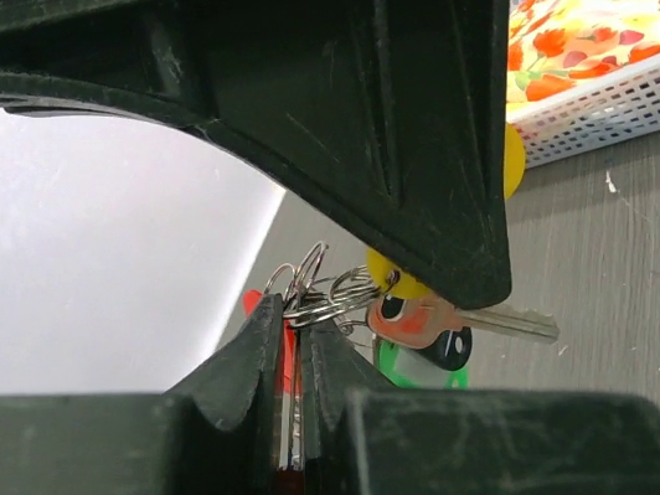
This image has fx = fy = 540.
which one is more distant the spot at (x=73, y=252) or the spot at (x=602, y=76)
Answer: the spot at (x=73, y=252)
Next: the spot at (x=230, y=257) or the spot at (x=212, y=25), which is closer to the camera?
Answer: the spot at (x=212, y=25)
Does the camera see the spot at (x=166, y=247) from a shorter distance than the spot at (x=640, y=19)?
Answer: nope
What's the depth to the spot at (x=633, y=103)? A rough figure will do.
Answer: 46 centimeters
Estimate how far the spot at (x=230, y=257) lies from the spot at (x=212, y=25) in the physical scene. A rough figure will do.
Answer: 81 centimeters
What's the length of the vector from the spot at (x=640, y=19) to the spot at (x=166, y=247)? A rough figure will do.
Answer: 65 centimeters
